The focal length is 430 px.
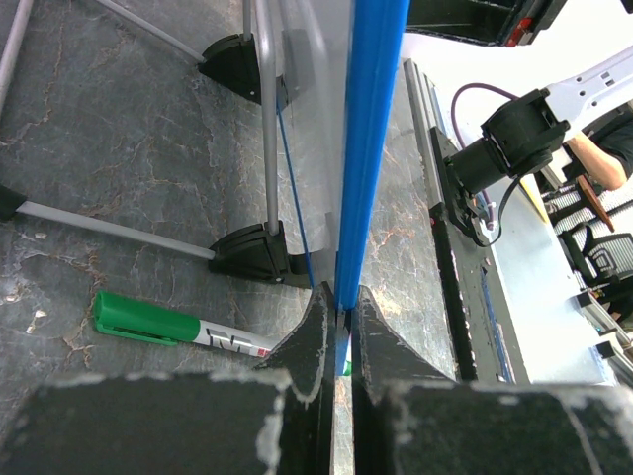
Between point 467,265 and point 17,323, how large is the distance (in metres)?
0.42

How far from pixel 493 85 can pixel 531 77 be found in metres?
0.10

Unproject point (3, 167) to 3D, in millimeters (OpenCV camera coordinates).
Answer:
(-120, -27, 175)

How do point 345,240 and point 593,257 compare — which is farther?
point 593,257

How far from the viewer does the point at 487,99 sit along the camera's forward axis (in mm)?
833

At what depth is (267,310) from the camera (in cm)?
23.5

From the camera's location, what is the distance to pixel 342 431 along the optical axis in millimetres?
90

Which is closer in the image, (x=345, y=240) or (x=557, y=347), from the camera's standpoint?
(x=345, y=240)

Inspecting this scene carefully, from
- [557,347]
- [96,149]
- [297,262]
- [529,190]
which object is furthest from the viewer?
[529,190]

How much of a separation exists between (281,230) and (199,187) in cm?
5.8

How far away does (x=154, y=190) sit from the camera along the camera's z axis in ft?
0.72

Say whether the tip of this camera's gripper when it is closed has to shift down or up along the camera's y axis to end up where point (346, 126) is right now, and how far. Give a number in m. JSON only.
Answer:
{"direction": "up", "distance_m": 0.036}

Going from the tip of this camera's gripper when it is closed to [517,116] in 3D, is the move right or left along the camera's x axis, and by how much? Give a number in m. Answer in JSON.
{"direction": "right", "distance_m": 0.231}

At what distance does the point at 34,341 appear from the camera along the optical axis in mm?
153

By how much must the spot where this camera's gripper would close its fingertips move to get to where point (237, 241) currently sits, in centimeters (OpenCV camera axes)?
(-4.8, -1.7, 6.4)

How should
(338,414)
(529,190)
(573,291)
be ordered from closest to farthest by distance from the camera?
(338,414), (573,291), (529,190)

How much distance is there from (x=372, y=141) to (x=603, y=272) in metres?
4.17

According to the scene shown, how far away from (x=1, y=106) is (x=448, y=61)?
756 millimetres

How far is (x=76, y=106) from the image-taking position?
212 mm

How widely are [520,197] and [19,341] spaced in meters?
0.94

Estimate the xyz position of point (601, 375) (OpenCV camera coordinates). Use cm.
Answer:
(49.2, 23.8, 69.3)

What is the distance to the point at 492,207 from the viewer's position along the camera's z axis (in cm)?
61.0

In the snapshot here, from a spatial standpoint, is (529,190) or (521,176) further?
(529,190)

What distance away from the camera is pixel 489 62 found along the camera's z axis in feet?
2.56

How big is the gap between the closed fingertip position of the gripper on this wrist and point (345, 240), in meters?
0.06

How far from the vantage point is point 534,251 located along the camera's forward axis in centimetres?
76.8

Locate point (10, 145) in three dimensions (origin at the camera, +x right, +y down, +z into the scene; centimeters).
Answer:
(-12.2, -3.7, 18.1)
